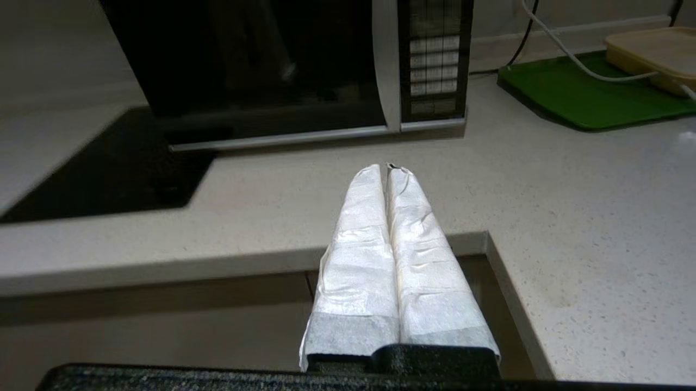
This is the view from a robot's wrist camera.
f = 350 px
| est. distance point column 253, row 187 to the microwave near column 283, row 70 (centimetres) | 17.2 |
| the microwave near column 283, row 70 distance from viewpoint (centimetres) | 48.6 |
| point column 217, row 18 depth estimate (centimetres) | 44.4 |
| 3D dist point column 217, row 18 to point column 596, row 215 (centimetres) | 51.5 |
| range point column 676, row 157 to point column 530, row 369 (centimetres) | 36.0 |
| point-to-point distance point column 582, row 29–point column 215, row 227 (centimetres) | 93.3 |
